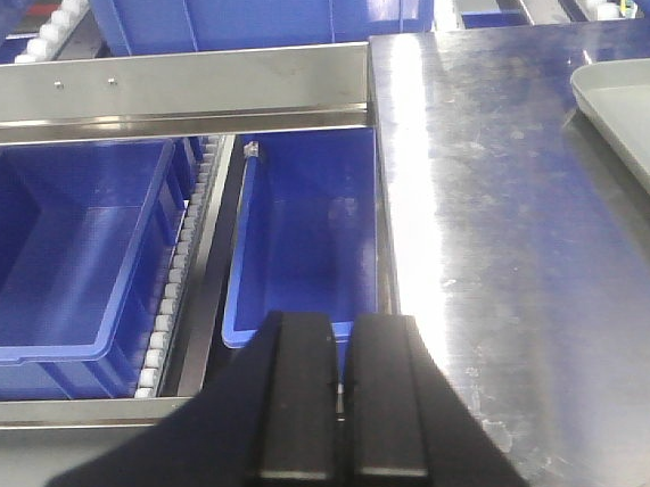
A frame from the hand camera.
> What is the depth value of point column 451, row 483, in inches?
2.8 inches.
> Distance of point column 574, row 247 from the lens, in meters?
0.277 meters.
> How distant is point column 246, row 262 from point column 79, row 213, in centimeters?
48.1 centimeters.
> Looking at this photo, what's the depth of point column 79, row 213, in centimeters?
115.0 centimeters.
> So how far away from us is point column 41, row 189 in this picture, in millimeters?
1109 millimeters.
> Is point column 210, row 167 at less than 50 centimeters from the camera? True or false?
False.
